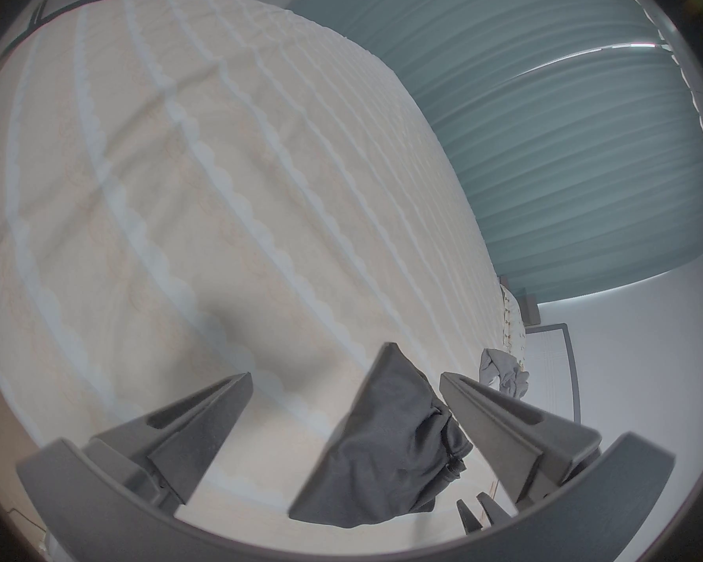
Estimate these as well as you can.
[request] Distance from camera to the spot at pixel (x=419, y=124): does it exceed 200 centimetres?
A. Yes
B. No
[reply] B.
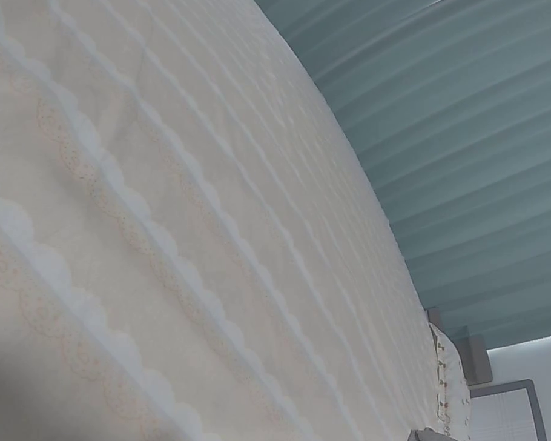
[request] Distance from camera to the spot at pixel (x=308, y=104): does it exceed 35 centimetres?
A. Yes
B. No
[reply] A.
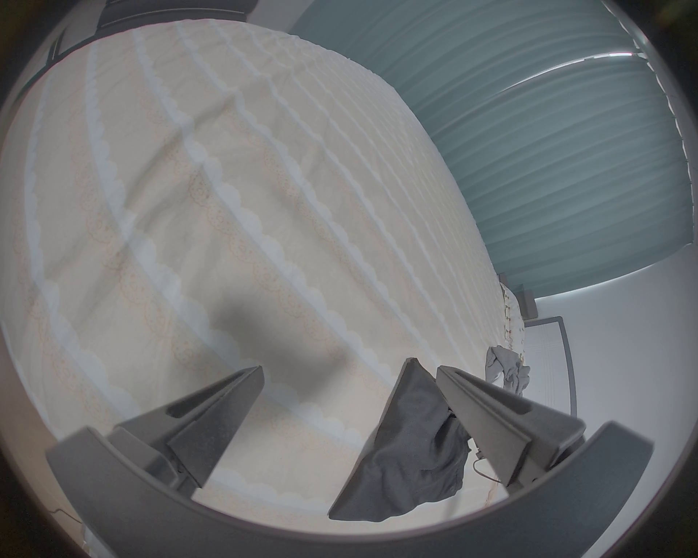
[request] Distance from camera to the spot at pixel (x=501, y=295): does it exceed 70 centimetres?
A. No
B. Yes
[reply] B.
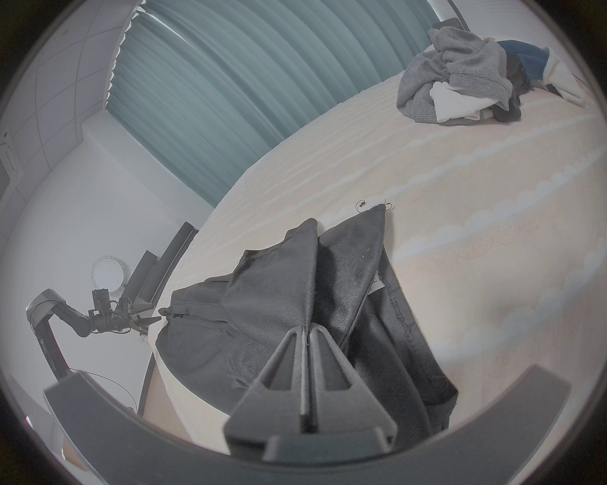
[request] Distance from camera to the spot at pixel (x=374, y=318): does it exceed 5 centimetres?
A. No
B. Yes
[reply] B.
